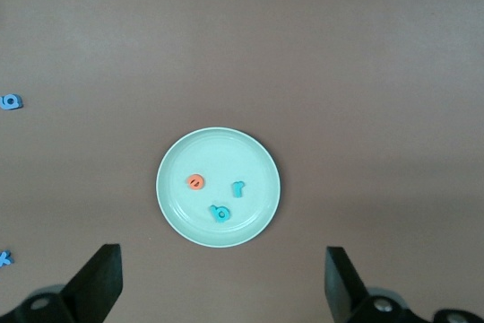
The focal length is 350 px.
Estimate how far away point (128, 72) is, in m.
0.56
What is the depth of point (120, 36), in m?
0.55
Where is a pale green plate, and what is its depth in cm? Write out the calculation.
Pixel: (224, 155)
Endpoints: (156, 187), (280, 187)
Size in pixels = 280 - 156 = 124 px
Real size ≈ 19.8 cm
Distance from the camera = focal length × real size / size in pixels = 350 × 19.8 / 124 = 55.9 cm
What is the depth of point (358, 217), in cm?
57.2
